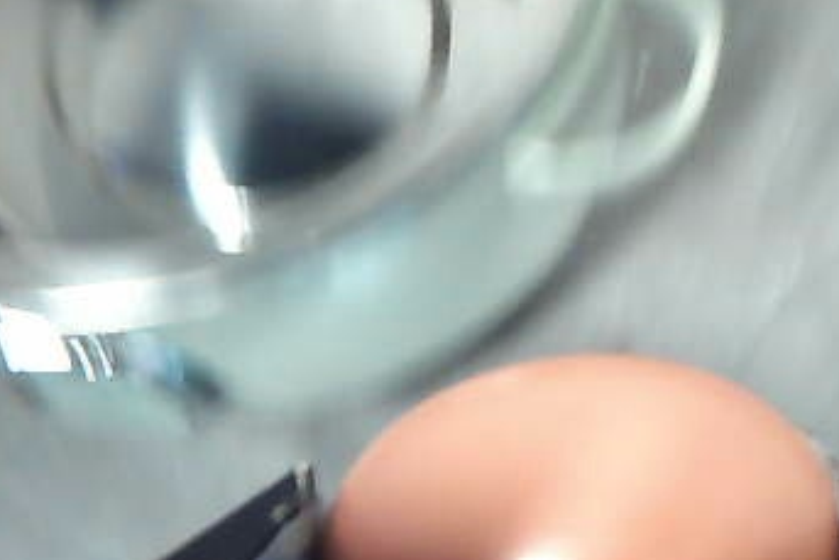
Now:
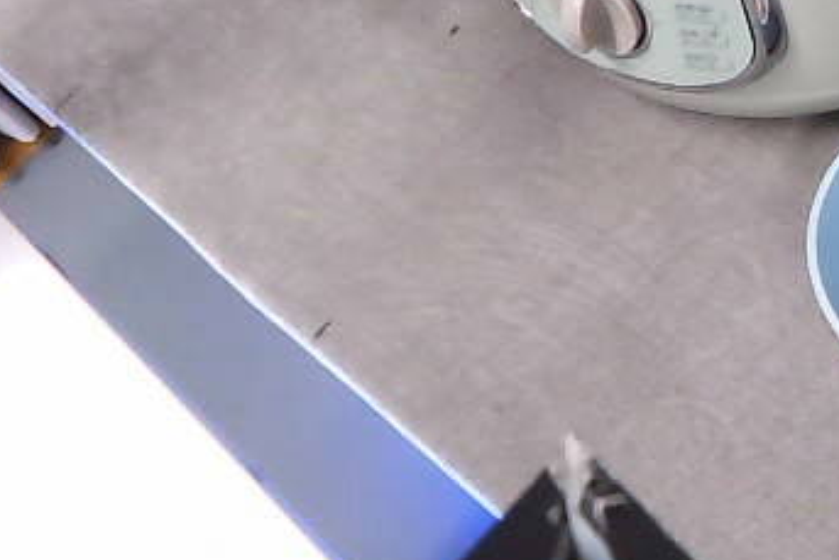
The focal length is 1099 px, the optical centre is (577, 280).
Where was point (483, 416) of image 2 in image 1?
out of view
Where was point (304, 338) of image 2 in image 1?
out of view
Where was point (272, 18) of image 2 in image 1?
out of view
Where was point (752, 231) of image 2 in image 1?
hidden
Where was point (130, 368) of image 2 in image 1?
out of view
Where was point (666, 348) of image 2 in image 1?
out of view
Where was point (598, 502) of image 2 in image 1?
on the gripper
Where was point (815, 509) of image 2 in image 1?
out of view
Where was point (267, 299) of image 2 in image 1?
out of view
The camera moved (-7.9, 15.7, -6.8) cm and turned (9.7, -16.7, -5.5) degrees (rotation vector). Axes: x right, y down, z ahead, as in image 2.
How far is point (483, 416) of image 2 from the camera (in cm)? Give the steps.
In image 1: out of view, so can't triangulate
Depth ≈ 41.9 cm
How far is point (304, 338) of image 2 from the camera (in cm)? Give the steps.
In image 1: out of view, so can't triangulate
Depth ≈ 45.6 cm
